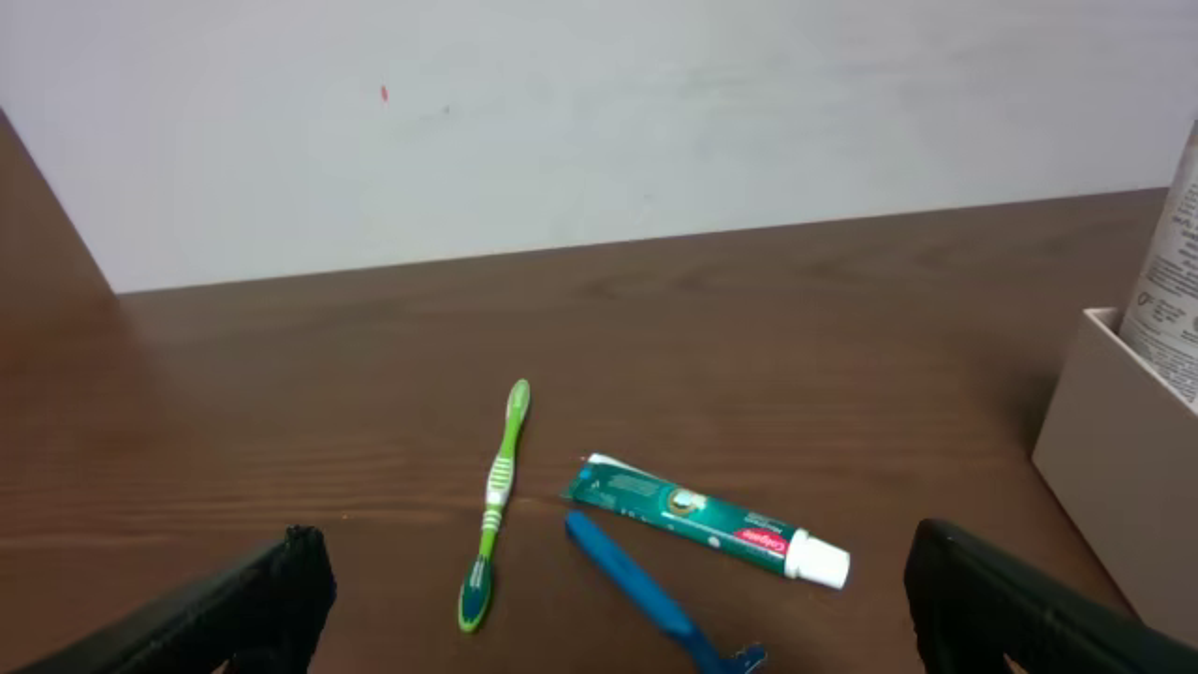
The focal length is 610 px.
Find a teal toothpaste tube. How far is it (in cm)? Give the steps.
Position in the image: (613, 485)
Endpoints: (579, 474), (847, 571)
Size in pixels = √((847 - 579)² + (571 - 474)²) = 285 px
Physical size ≈ 13.9 cm
Distance from the camera = focal length × physical size / size in pixels = 610 × 13.9 / 285 = 29.8 cm
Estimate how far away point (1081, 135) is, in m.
0.56
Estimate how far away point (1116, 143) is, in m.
0.56
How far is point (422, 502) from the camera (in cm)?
33.8
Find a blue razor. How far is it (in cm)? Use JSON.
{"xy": [605, 553], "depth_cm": 27.8}
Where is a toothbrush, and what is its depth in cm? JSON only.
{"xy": [476, 586], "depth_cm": 27.4}
